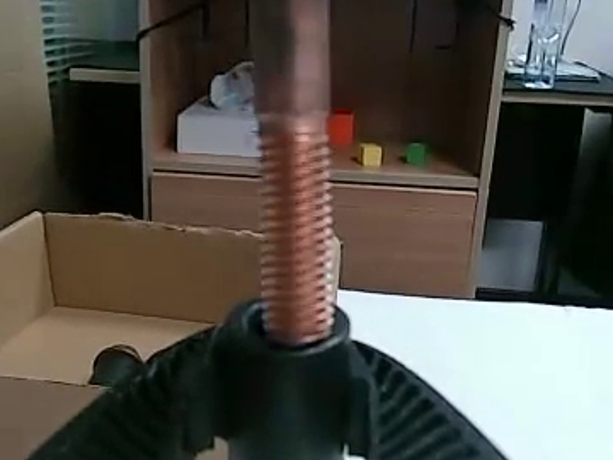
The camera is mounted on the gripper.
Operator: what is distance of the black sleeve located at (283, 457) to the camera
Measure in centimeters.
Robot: 12.2 cm.
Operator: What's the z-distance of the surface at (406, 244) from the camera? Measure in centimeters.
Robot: 126.7 cm.
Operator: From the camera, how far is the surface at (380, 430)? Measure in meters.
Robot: 0.106 m.
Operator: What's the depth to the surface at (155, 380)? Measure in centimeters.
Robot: 11.6 cm.
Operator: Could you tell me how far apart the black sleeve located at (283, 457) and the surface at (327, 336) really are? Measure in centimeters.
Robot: 2.1 cm.
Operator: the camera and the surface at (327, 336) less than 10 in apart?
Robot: Yes.
